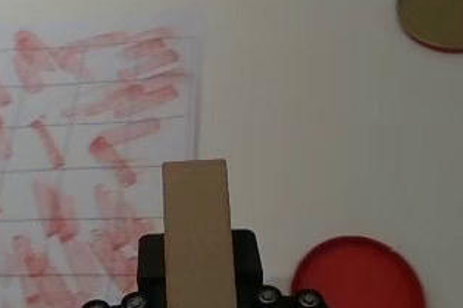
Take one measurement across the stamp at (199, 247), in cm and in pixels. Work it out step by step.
Physical span ≈ 1.8 cm
Opposite edges: (165, 250), (232, 245)
Apparent span = √((232 − 165)² + (250 − 245)²) = 67 px
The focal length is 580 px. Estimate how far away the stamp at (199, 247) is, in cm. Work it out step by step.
Depth = focal length × physical span ÷ apparent span = 580 × 1.8 ÷ 67 = 15.6 cm
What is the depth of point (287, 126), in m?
0.347
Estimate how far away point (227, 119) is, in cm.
35.6
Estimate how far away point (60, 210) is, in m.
0.340
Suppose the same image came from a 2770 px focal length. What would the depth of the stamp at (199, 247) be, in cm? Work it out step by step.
Depth = focal length × physical span ÷ apparent span = 2770 × 1.8 ÷ 67 = 74.4 cm
